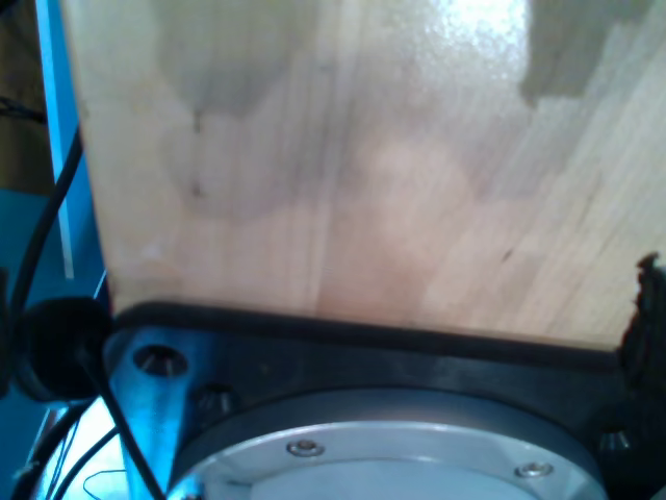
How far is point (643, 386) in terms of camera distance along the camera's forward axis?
128mm

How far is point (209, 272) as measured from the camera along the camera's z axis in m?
0.133

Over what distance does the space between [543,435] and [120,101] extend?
0.368 ft

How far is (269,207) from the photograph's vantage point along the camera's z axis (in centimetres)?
12.0

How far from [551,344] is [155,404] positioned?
0.095 metres

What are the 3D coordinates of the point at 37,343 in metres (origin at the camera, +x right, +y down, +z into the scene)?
(-0.068, 0.021, 0.148)

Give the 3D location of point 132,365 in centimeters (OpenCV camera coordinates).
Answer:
(-4.6, 2.6, 14.7)

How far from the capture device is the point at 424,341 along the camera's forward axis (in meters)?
0.142

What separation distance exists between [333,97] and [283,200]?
0.93 inches

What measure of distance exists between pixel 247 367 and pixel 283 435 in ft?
0.057

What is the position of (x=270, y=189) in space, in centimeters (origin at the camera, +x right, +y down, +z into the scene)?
(-1.1, -1.2, 11.7)

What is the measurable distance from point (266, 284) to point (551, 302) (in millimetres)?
60

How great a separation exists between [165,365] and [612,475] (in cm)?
12.1

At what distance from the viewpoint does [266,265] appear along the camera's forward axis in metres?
0.131

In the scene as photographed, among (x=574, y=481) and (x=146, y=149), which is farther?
(x=574, y=481)

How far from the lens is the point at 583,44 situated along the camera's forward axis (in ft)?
0.314

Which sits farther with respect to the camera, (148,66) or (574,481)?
(574,481)

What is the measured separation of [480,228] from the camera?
4.78 inches

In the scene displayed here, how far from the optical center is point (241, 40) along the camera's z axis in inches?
3.83

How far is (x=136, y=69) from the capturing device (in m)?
0.102

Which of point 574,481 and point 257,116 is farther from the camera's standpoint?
point 574,481
